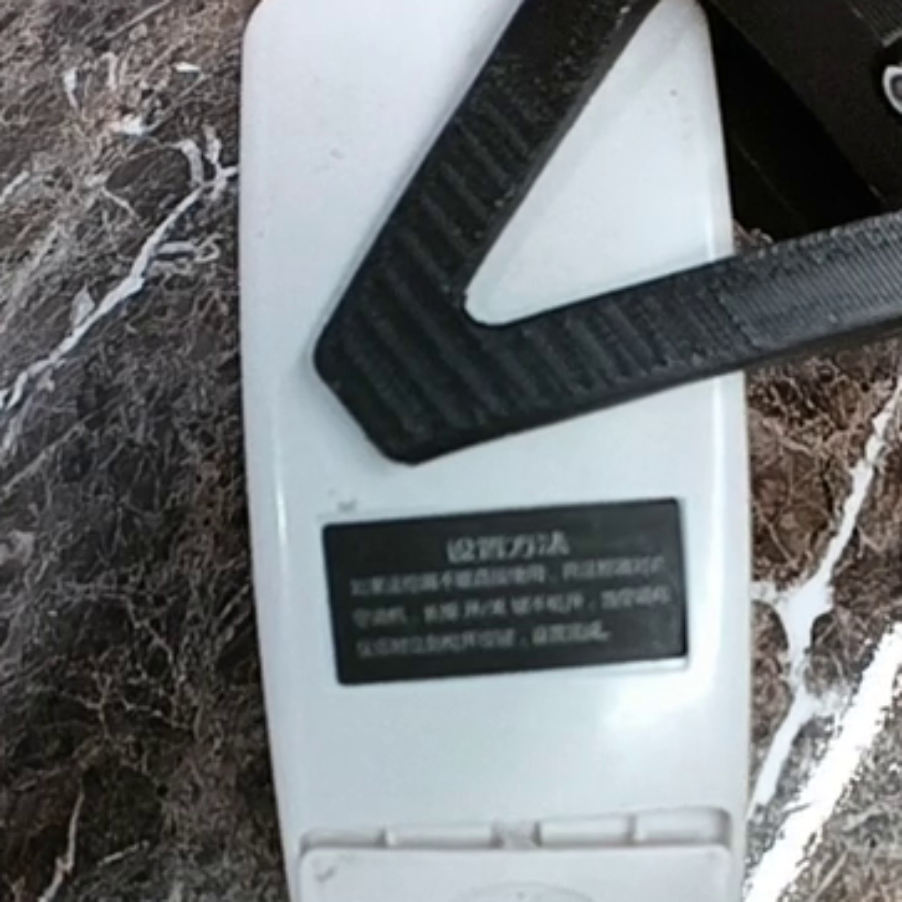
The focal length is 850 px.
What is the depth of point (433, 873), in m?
0.086
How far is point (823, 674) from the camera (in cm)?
21.1
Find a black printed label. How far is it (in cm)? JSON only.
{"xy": [540, 587], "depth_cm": 8.4}
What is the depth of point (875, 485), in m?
0.223
